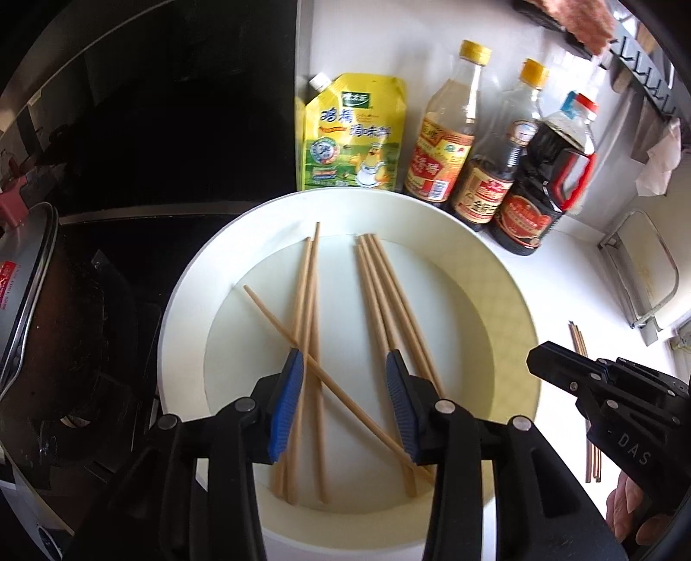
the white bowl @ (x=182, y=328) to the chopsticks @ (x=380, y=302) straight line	6.7 inches
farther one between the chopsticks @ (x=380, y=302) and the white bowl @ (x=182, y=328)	the chopsticks
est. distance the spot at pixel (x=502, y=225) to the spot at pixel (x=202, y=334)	15.5 inches
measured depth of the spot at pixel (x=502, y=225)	12.9 inches
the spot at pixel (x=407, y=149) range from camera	12.4 inches
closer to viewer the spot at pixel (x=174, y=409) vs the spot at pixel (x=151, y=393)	the spot at pixel (x=174, y=409)
